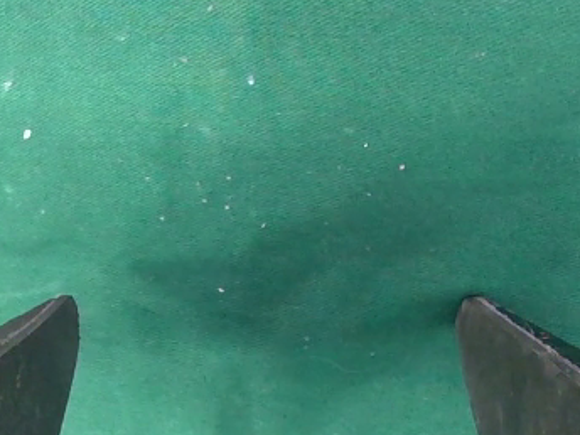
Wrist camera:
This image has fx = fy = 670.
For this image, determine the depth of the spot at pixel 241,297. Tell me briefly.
I'd say 162 millimeters.
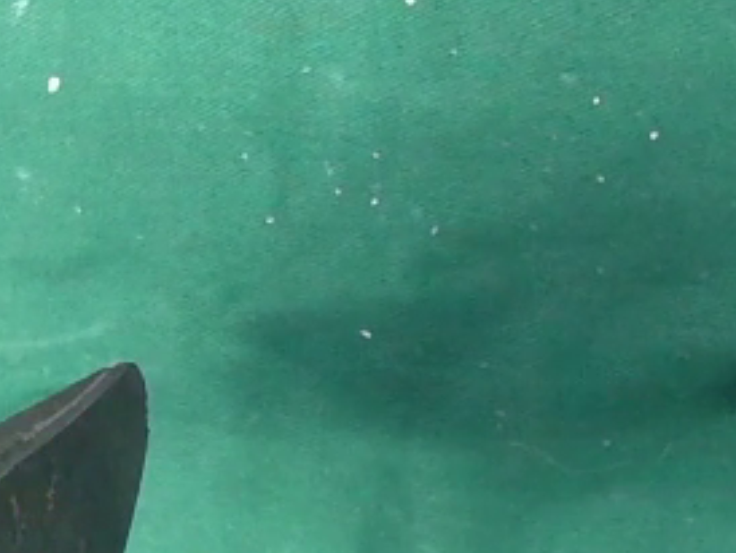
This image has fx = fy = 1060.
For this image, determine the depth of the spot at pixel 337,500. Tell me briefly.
I'd say 177 millimeters.
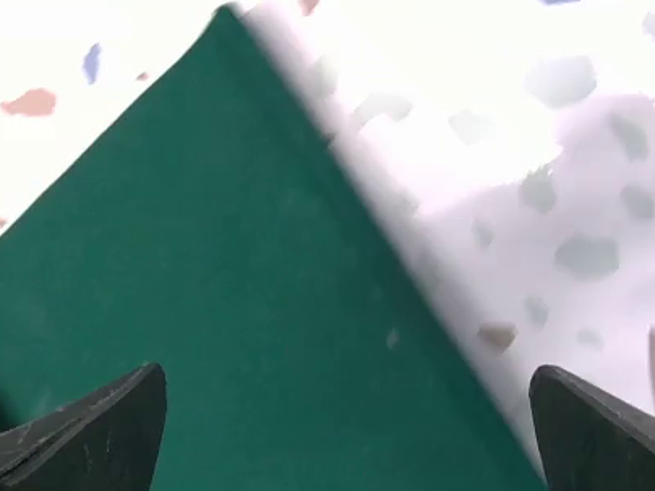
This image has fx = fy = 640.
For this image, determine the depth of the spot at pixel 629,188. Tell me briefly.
I'd say 175 millimeters.
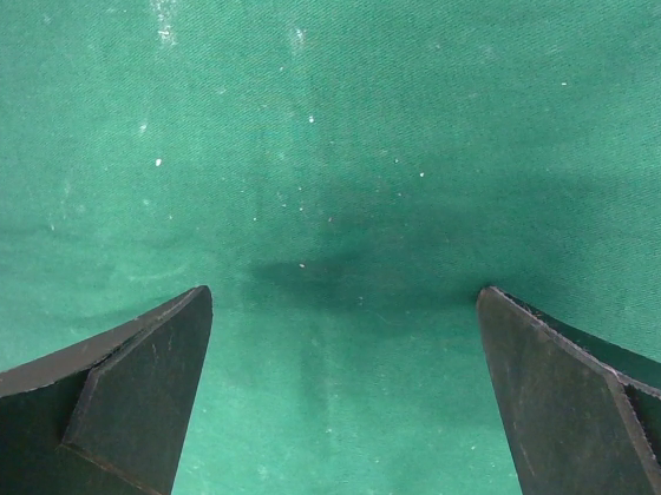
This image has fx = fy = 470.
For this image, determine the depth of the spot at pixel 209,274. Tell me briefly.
I'd say 174 millimeters.
